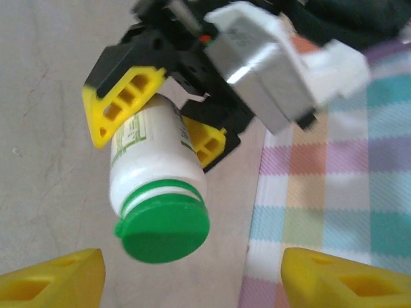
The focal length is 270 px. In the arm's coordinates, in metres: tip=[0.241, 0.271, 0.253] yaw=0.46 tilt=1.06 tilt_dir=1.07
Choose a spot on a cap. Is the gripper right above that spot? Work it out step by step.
Cap: pixel (164, 230)
Going straight down, the gripper lands at: (126, 249)
Gap right in the image ≈ 0.012 m
Gap up in the image ≈ 0.008 m
Image right, in the arm's axes = (cos(yaw), sin(yaw)) = (cos(0.46), sin(0.46)) = (0.896, 0.444)
Image up, in the arm's axes = (-sin(yaw), cos(yaw)) = (-0.444, 0.896)
Move = gap right × image right + gap up × image up = 0.012 × (0.896, 0.444) + 0.008 × (-0.444, 0.896) = (0.007, 0.012) m
New position = tip + move = (0.241, 0.271) + (0.007, 0.012) = (0.248, 0.283) m
Length of the move = √(0.007² + 0.012²) = 0.014 m
Lined up (within 0.02 m)? 0.014 < 0.02, so yes
